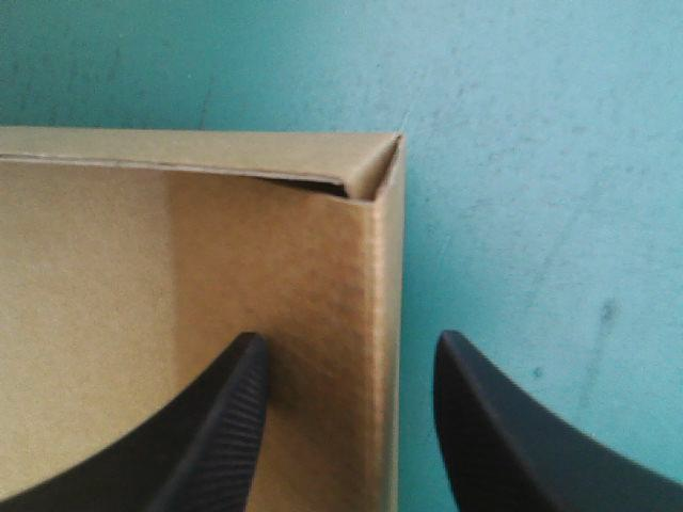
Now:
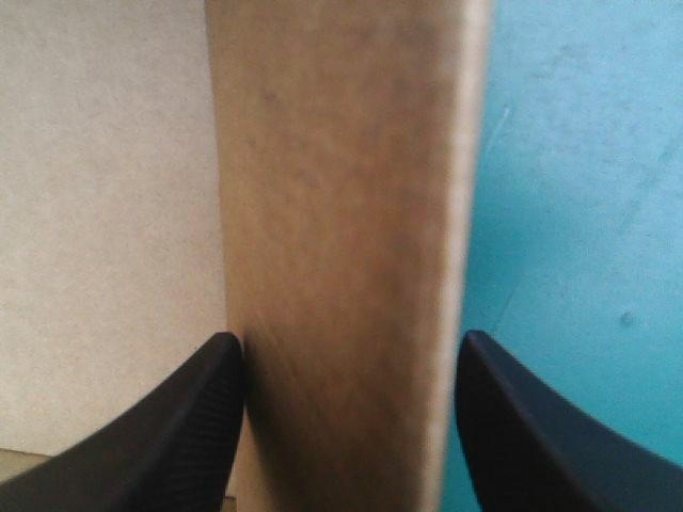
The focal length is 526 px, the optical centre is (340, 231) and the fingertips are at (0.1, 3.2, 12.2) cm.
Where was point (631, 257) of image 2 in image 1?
[534, 329]
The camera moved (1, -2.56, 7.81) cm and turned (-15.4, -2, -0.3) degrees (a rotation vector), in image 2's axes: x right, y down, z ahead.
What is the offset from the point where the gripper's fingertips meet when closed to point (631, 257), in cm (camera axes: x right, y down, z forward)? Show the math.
Match in image 1: (534, 329)
Lens distortion: small
Corrected for the turn = (534, 329) rotated by (15.4, 2, 0.3) degrees = (552, 188)
Shift in x = 552 - 631 = -79 px
Pixels from centre = 552 - 340 = 212 px
Depth = (focal length * move right - pixels from centre * move ahead) / shift = (526 * 1 - 212 * 7.81) / (-79) = (526 - 1655.72) / (-79) = -1129.72 / (-79) = 14.3 cm
Right of the camera = (x - centre x) * depth / focal length = (631 - 340) * 14.3 / 526 = 7.9 cm
Down from the camera = (y - centre y) * depth / focal length = (257 - 231) * 14.3 / 526 = 0.7 cm
From the fingertips = (right, down, depth) - fingertips = (7.9, 0.7, 14.3) - (0.1, 3.2, 12.2) = (7.8, -2.5, 2.1) cm
If I closed now, would that point be between the fingertips? no
